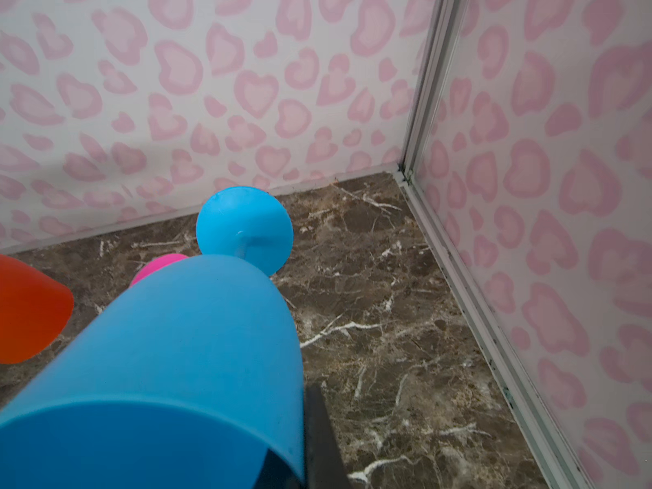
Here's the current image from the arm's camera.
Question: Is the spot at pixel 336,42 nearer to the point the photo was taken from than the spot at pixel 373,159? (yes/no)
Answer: yes

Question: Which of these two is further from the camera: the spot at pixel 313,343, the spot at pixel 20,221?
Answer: spot at pixel 20,221

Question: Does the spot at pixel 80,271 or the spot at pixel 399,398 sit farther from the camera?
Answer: spot at pixel 80,271

